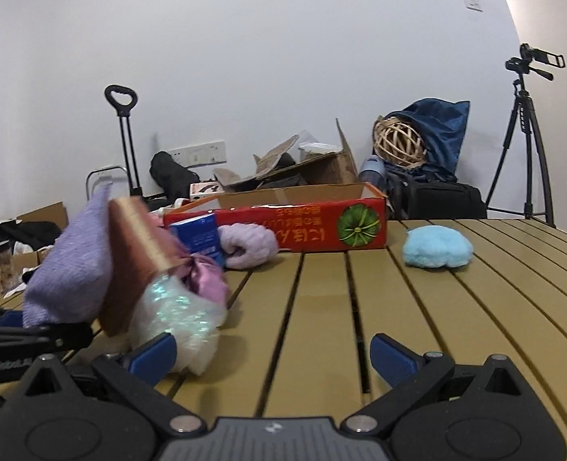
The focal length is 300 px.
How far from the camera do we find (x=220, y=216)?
0.423m

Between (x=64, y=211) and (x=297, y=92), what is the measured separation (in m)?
1.345

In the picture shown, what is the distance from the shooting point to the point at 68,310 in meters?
0.138

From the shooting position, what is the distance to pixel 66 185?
131.2 cm

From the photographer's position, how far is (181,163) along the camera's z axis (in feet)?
3.996

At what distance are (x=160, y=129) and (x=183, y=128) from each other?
11.5 centimetres

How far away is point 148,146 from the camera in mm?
1224

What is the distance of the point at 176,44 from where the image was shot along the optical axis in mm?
1101

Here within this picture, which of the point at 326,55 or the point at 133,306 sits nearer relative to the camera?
the point at 133,306

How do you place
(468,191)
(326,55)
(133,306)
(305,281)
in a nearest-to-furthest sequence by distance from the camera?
(133,306)
(305,281)
(468,191)
(326,55)

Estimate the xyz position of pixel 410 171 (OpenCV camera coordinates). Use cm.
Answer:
(41.7, -20.1, 91.6)

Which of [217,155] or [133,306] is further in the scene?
[217,155]

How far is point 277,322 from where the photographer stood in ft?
0.787

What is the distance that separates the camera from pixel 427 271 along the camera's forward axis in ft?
1.013

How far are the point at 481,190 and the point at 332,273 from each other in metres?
1.098

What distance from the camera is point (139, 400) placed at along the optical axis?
0.190 ft

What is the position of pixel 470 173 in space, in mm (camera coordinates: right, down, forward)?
(777, -258, 1065)

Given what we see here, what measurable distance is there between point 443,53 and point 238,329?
51.89 inches

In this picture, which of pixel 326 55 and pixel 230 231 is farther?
pixel 326 55

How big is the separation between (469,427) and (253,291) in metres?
0.272

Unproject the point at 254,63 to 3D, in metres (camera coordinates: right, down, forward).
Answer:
(-0.113, -0.693, 1.092)

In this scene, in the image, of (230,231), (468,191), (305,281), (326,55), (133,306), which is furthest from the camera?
(326,55)

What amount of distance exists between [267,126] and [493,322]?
1.096 metres
